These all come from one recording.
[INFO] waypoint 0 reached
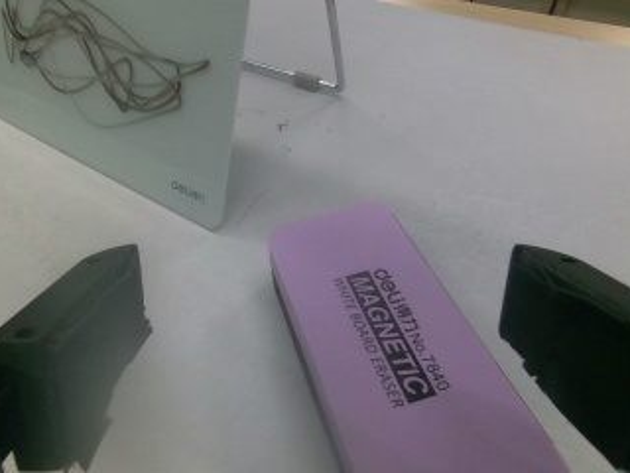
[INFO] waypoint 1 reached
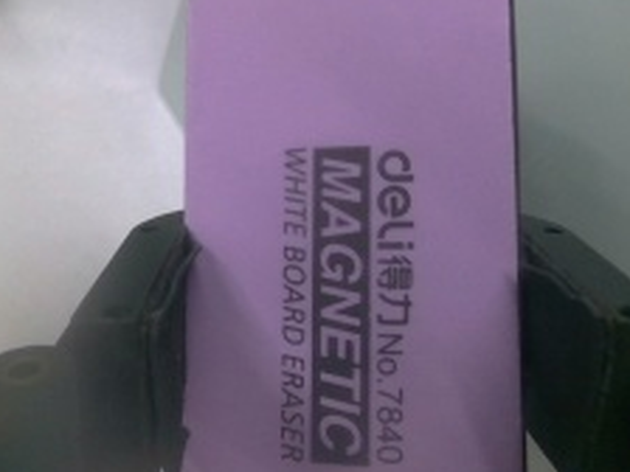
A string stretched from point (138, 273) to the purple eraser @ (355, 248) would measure 28 millimeters.
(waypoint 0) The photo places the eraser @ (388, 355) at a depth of 128 millimeters.
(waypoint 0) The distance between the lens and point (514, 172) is 237 millimeters.
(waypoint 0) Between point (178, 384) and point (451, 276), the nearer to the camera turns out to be point (178, 384).
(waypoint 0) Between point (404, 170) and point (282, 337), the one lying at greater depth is point (404, 170).
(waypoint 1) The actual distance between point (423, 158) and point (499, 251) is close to 15 millimeters.
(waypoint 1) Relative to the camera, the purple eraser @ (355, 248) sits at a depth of 79 millimeters.
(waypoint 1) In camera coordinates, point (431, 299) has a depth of 77 millimeters.
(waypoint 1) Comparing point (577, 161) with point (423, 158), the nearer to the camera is point (423, 158).
